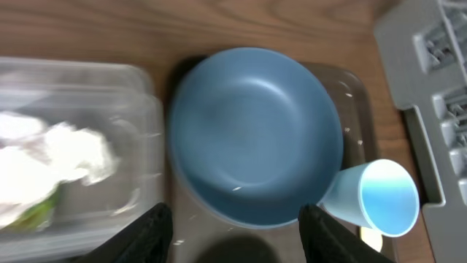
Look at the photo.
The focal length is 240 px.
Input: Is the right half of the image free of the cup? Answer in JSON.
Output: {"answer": "no"}
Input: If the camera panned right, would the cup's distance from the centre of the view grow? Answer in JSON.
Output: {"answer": "no"}
